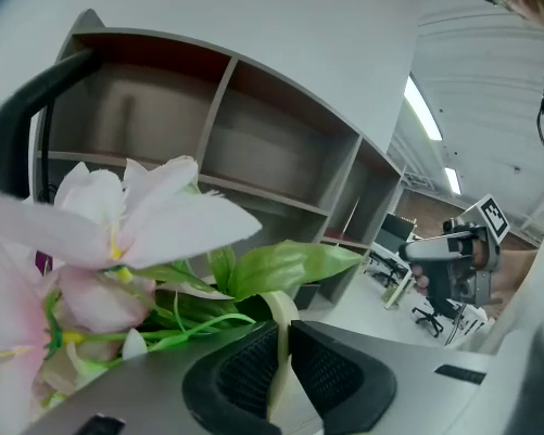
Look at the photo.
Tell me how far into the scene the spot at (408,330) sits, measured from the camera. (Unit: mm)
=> Approximately 1424 mm.
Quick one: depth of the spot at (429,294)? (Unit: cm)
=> Approximately 15.7 cm.
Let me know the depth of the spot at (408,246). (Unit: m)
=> Approximately 0.175 m.
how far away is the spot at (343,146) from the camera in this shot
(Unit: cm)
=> Approximately 38.9 cm.
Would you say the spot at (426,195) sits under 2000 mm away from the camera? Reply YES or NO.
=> NO.
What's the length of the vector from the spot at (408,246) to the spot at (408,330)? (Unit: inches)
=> Approximately 97.6 in.
